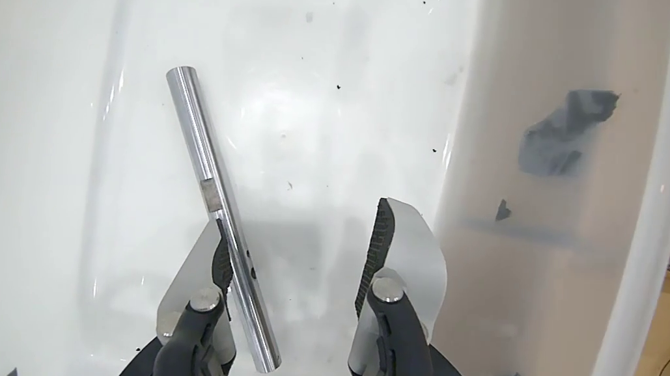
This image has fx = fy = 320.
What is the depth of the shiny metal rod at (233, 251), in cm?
15.8
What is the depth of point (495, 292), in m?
0.119
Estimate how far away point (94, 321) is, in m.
0.161
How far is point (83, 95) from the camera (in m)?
0.149
